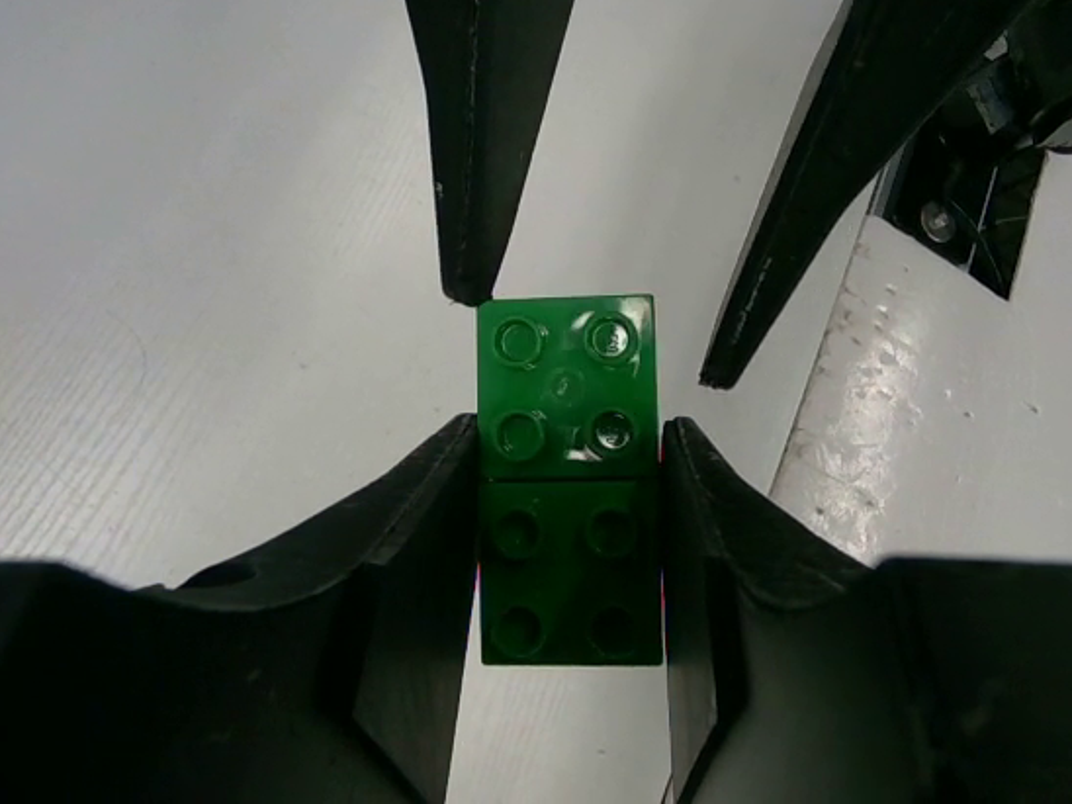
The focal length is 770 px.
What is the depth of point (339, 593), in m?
0.066
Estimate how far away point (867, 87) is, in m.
0.093
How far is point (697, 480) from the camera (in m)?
0.108
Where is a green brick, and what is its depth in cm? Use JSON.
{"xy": [570, 548], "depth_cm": 12.8}
